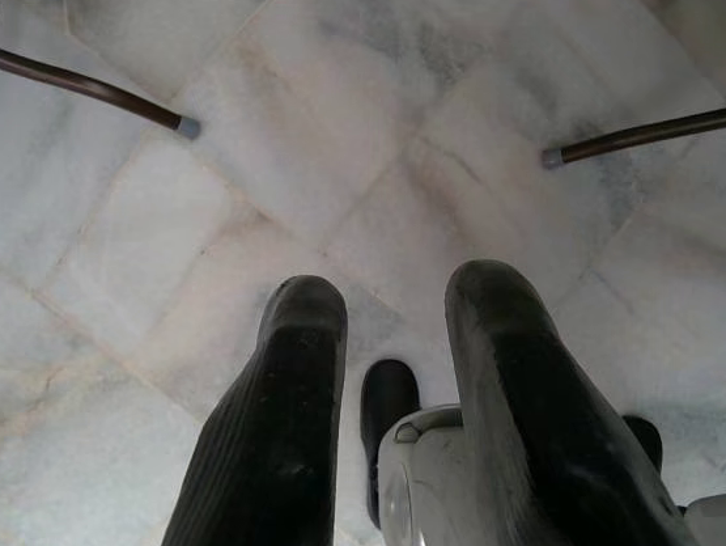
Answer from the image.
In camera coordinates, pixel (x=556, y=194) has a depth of 68.8 centimetres.
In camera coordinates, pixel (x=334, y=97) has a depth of 69.1 centimetres.
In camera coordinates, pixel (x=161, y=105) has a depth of 68.4 centimetres.
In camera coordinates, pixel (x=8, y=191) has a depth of 67.0 centimetres.
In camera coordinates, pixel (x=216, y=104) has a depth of 68.6 centimetres.
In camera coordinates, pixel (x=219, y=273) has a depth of 66.3 centimetres.
